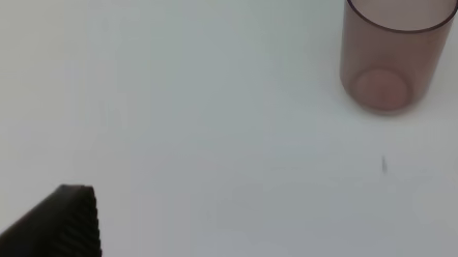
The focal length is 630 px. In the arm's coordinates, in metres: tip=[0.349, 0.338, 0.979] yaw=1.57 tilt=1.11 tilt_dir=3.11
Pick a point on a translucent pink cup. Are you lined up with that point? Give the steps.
Translucent pink cup: pixel (398, 33)
Where the gripper would land if lowered vertically: below the image
Gap right in the image ~ 0.082 m
Gap up in the image ~ 0.183 m
Image right, in the arm's axes = (cos(yaw), sin(yaw)) = (cos(1.57), sin(1.57)) = (0.001, 1.000)
Image up, in the arm's axes = (-sin(yaw), cos(yaw)) = (-1.000, 0.001)
Move = gap right * image right + gap up * image up = 0.082 * (0.001, 1.000) + 0.183 * (-1.000, 0.001) = (-0.183, 0.082) m
Target = tip + move = (0.349, 0.338) + (-0.183, 0.082) = (0.166, 0.420) m
Distance to move = sqrt((-0.183)**2 + 0.082**2) = 0.201 m
Lined up (within 0.02 m)? 0.201 >= 0.02, so no
